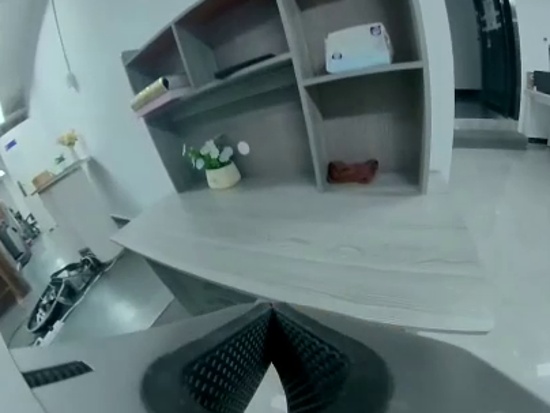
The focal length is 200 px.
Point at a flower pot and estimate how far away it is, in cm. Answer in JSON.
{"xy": [223, 177], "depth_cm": 70.3}
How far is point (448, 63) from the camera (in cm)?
33.2
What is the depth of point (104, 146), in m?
1.156
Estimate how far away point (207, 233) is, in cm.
49.3
